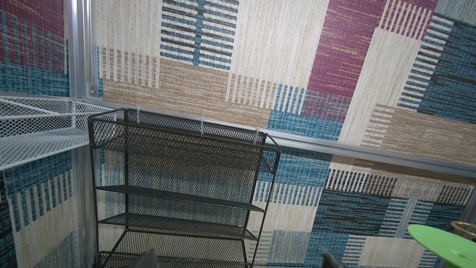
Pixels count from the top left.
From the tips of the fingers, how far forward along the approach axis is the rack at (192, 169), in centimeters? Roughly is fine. Approx. 36 centimeters.
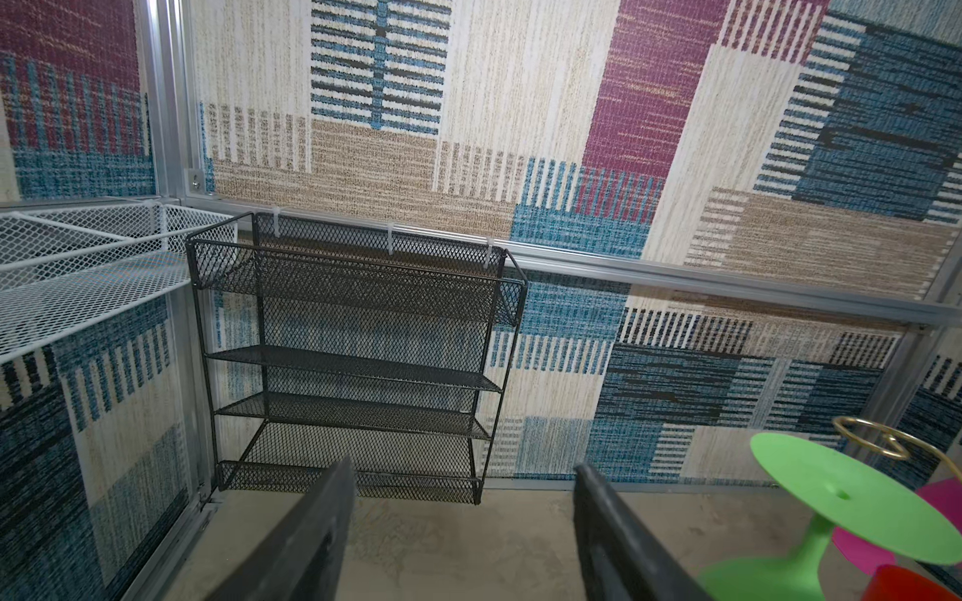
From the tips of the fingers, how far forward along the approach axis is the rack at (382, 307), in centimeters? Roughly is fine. Approx. 24 centimeters.
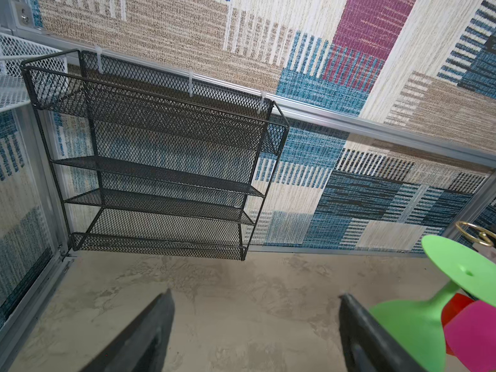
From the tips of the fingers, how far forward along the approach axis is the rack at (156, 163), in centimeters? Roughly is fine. Approx. 37 centimeters.
